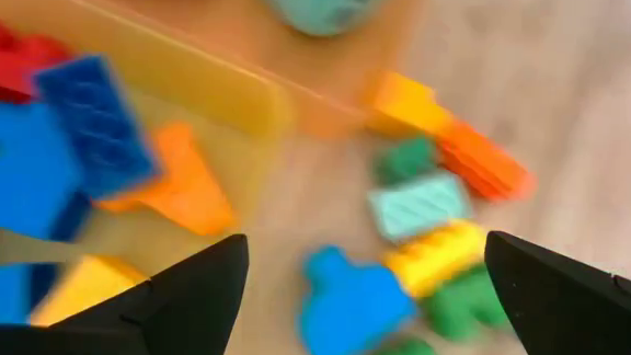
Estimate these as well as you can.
Input: If I'm looking through this camera, how far away is the surface at (561, 266) (inches)?
Output: roughly 3.0 inches
Input: whats closer to the camera the blue brick at (351, 304) or the surface at (563, 27)
Output: the blue brick at (351, 304)
Input: Depth estimate for the surface at (280, 322), please. (Unit: inches)
Output: roughly 8.6 inches
Input: Looking at this photo, what's the depth of the surface at (593, 202) (inches)?
Output: roughly 11.0 inches
Input: What's the depth to the surface at (52, 243) (inches)?
Output: roughly 8.0 inches
Input: Give the depth of the surface at (291, 307) relative to the camera. (Unit: inches)
Output: roughly 8.7 inches
